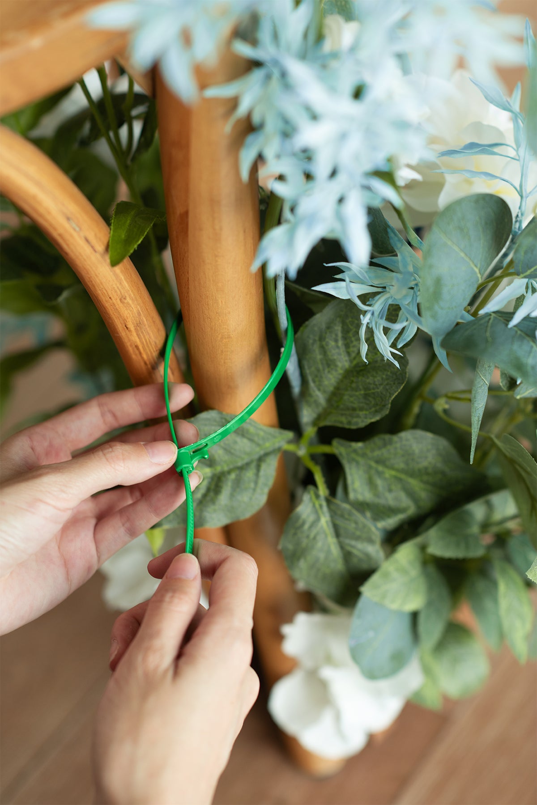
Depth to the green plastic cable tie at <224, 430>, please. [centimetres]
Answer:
37.4
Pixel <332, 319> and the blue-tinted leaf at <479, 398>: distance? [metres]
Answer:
0.081
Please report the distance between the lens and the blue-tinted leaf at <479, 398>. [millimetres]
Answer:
333
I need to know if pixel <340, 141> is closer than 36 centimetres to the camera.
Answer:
Yes
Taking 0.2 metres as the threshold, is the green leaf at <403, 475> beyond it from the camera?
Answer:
Yes
